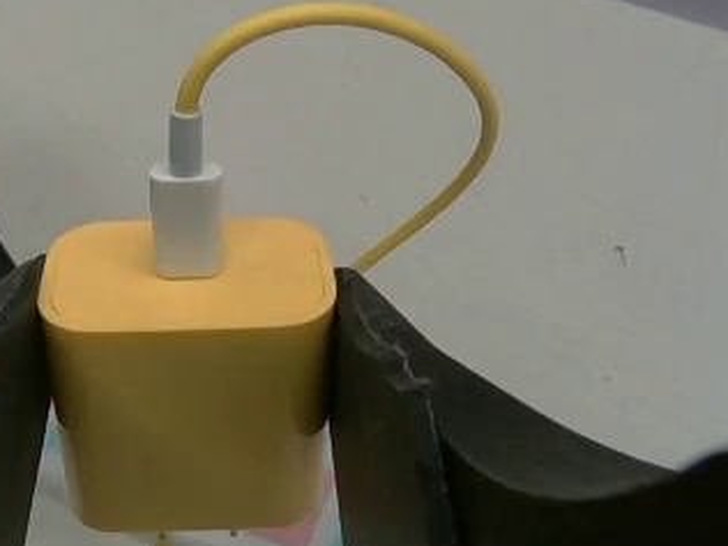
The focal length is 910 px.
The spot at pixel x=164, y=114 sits 51.3 cm from the camera.
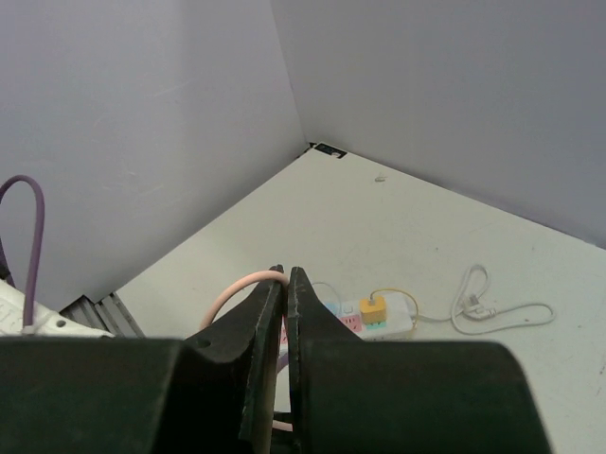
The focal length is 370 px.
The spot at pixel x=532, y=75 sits 58.8 cm from the camera.
